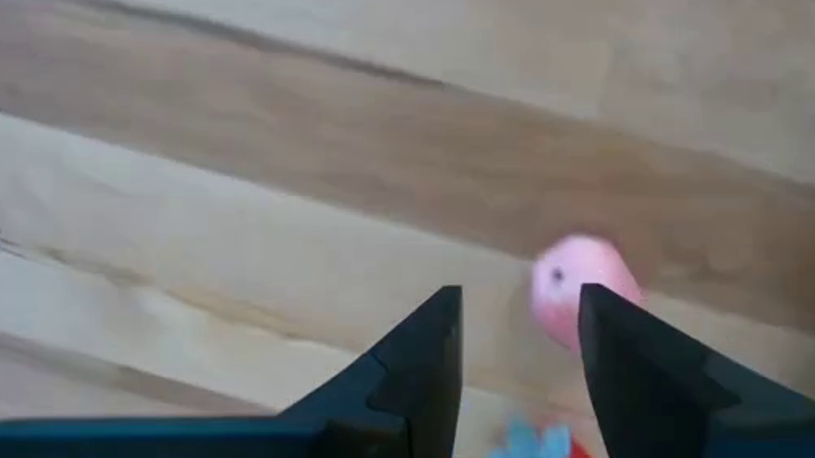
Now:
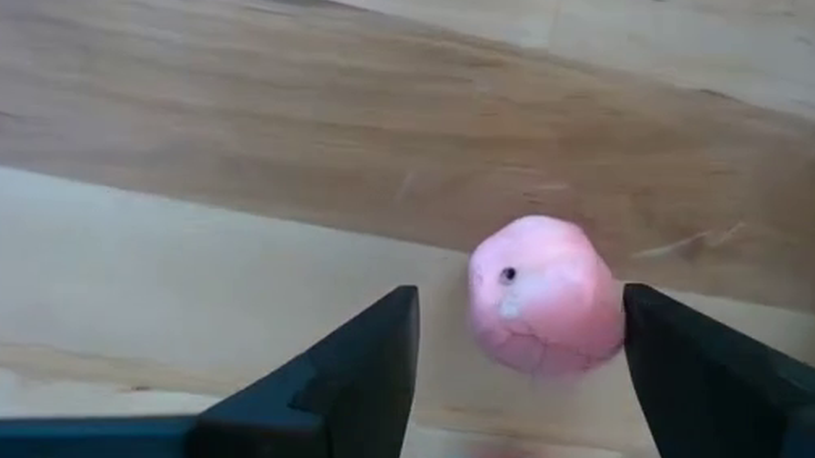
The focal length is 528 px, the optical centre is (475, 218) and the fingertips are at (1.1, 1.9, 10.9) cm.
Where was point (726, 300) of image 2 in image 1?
[730, 315]
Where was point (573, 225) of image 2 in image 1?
[608, 244]
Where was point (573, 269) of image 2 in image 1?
[602, 273]
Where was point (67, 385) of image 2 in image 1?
[246, 328]
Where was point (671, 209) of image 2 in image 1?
[686, 239]
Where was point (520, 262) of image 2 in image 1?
[566, 269]
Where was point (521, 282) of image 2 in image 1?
[566, 284]
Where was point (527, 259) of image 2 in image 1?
[572, 267]
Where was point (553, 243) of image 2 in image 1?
[592, 256]
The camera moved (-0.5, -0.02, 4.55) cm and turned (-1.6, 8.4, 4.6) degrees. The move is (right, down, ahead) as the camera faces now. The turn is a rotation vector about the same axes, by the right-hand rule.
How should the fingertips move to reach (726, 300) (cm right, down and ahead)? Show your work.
In image 1: (730, 315)
Lens distortion: small
Corrected for the turn = (730, 315) rotated by (1.6, -8.4, -4.6) degrees = (645, 278)
Parallax in x = 645 - 726 = -81 px
Pixels from centre = 645 - 475 = 170 px
Depth = (focal length × move right - pixels from centre × move ahead) / parallax = (528 × (-0.5) - 170 × 4.55) / (-81) = (-264 - 773.5) / (-81) = -1037.5 / (-81) = 12.8 cm
Right of the camera = (x - centre x) × depth / focal length = (726 - 475) × 12.8 / 528 = 6.1 cm
Down from the camera = (y - centre y) × depth / focal length = (300 - 218) × 12.8 / 528 = 2.0 cm
Offset = (right, down, depth) - fingertips = (6.1, 2.0, 12.8) - (1.1, 1.9, 10.9) = (5.0, 0.1, 1.9) cm
Between the fingers? no
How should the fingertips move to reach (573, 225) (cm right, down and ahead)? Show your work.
In image 1: (608, 244)
Lens distortion: small
Corrected for the turn = (608, 244) rotated by (1.6, -8.4, -4.6) degrees = (529, 221)
Parallax in x = 529 - 573 = -44 px
Pixels from centre = 529 - 475 = 54 px
Depth = (focal length × move right - pixels from centre × move ahead) / parallax = (528 × (-0.5) - 54 × 4.55) / (-44) = (-264 - 245.7) / (-44) = -509.7 / (-44) = 11.6 cm
Right of the camera = (x - centre x) × depth / focal length = (573 - 475) × 11.6 / 528 = 2.2 cm
Down from the camera = (y - centre y) × depth / focal length = (225 - 218) × 11.6 / 528 = 0.2 cm
Offset = (right, down, depth) - fingertips = (2.2, 0.2, 11.6) - (1.1, 1.9, 10.9) = (1.1, -1.7, 0.7) cm
Between the fingers? maybe
